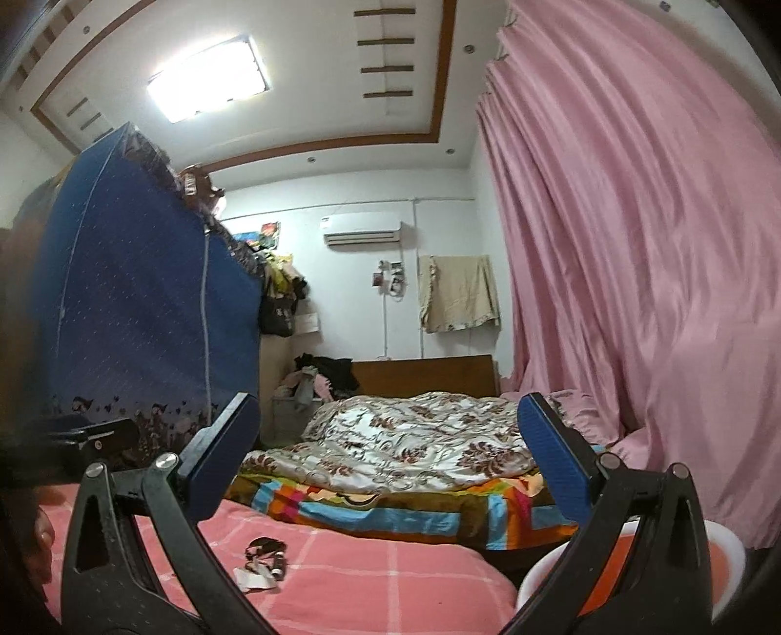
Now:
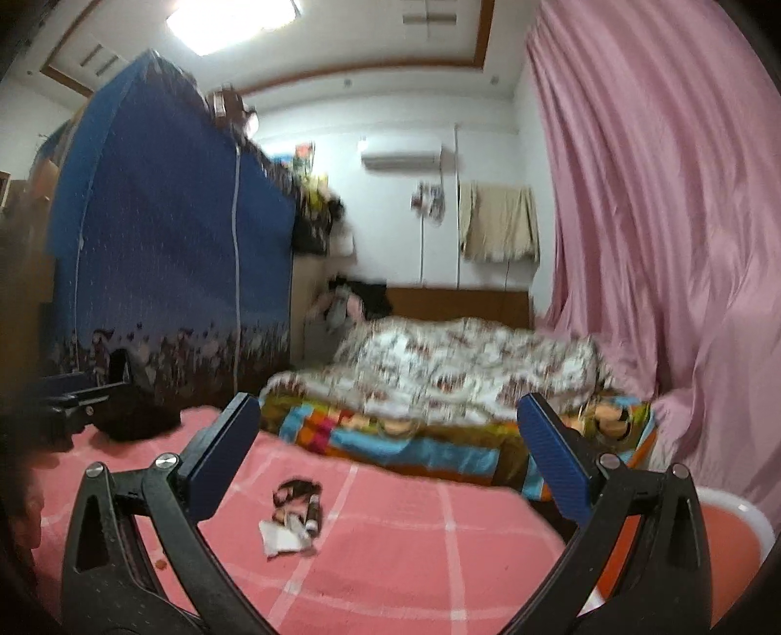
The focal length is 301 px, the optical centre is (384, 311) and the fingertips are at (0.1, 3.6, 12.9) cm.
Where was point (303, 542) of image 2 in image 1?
[269, 582]
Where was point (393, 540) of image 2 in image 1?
[343, 583]
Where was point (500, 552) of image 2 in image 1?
[436, 591]
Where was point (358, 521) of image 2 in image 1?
[315, 569]
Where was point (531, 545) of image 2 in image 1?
[469, 586]
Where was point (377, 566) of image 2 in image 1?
[328, 601]
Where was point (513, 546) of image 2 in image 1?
[450, 588]
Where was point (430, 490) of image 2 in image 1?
[380, 547]
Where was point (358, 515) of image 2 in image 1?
[316, 565]
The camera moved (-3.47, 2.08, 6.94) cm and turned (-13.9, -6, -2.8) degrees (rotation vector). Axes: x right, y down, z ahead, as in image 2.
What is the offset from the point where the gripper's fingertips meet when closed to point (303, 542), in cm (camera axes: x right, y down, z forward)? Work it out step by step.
Same point in image 1: (269, 582)
Lens distortion: too large to triangulate
Estimated depth ≈ 17.6 cm
Right of the camera ≈ -6.3 cm
Down from the camera ≈ 18.0 cm
Offset = (right, down, depth) - fingertips = (-6.3, 18.0, 17.6) - (0.1, 3.6, 12.9) = (-6.4, 14.4, 4.7) cm
Between the fingers? no
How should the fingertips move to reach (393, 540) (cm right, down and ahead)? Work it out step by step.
Same point in image 1: (343, 583)
Lens distortion: too large to triangulate
Estimated depth ≈ 19.4 cm
Right of the camera ≈ 0.7 cm
Down from the camera ≈ 18.9 cm
Offset = (right, down, depth) - fingertips = (0.7, 18.9, 19.4) - (0.1, 3.6, 12.9) = (0.6, 15.3, 6.5) cm
Between the fingers? no
